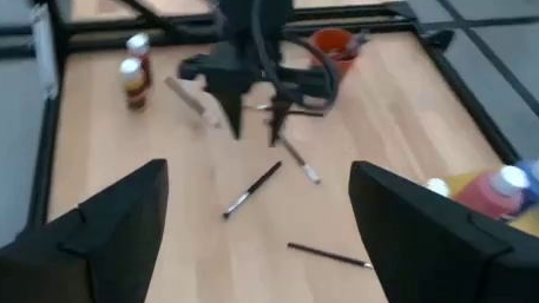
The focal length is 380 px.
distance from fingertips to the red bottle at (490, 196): 17 inches.
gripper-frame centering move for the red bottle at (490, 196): 11 inches right; 7 inches down.
